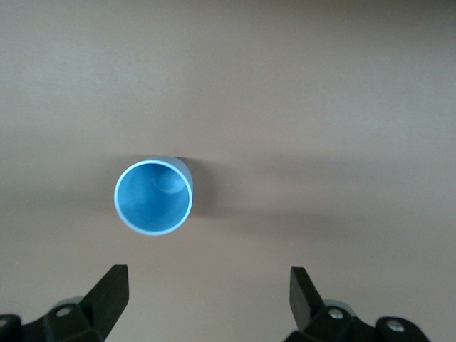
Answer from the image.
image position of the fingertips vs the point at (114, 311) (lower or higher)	higher
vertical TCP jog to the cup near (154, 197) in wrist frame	0.4 cm up
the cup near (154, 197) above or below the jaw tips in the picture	above
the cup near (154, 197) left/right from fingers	8.6 cm left
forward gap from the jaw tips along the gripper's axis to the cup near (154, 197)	20.0 cm
